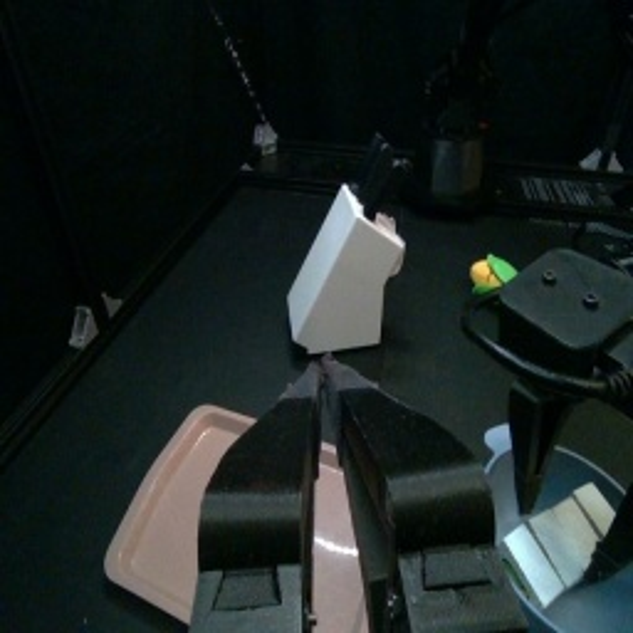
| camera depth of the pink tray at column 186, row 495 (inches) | 15.3 |
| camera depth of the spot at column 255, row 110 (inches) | 38.0 |
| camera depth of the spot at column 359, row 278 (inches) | 18.5 |
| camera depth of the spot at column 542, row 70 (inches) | 33.3 |
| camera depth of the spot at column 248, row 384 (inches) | 19.4 |
